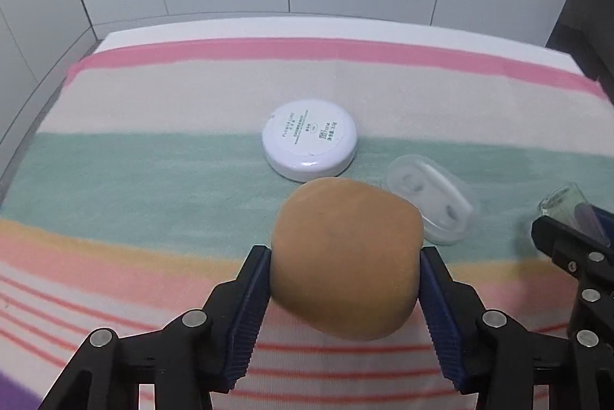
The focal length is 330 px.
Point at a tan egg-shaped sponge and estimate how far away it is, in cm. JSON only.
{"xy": [347, 257], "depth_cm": 11.3}
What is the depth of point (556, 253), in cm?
12.8
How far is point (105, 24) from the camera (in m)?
1.03
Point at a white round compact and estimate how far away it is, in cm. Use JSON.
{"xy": [309, 139], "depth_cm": 19.1}
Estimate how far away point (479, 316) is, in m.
0.08
